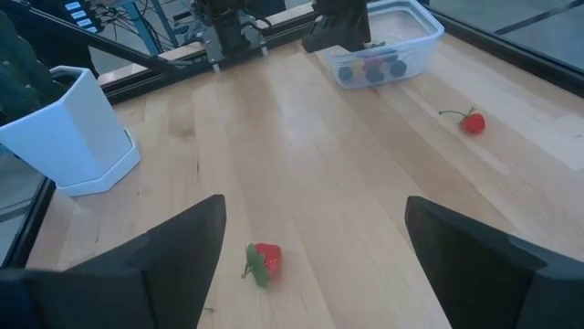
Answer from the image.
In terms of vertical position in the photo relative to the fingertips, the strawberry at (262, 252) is further down.
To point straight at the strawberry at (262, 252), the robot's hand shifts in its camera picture down.
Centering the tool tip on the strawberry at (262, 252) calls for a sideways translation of 3.8 centimeters to the left.
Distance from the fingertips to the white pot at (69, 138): 38.3 centimeters.
